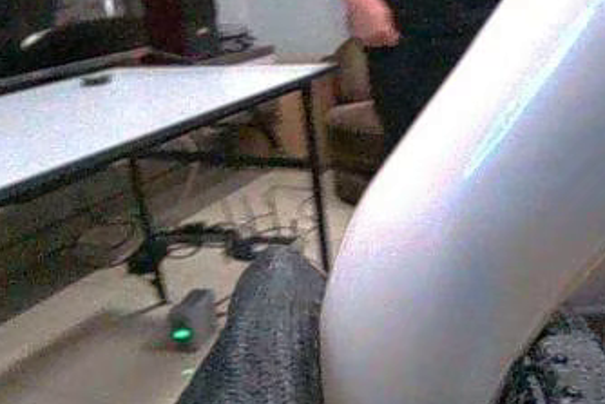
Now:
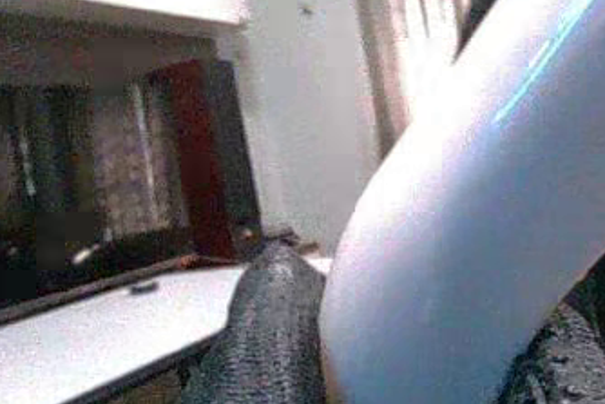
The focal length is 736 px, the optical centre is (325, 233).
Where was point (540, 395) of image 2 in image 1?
on the gripper
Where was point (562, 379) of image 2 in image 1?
on the gripper
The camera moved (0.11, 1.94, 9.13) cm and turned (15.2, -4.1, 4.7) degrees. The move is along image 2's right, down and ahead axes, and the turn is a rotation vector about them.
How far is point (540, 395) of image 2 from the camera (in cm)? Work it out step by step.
Match in image 1: it moves with the camera, so can't triangulate
Depth by eye: about 6.8 cm
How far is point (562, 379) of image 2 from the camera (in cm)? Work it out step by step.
Match in image 1: it moves with the camera, so can't triangulate
Depth by eye: about 6.9 cm
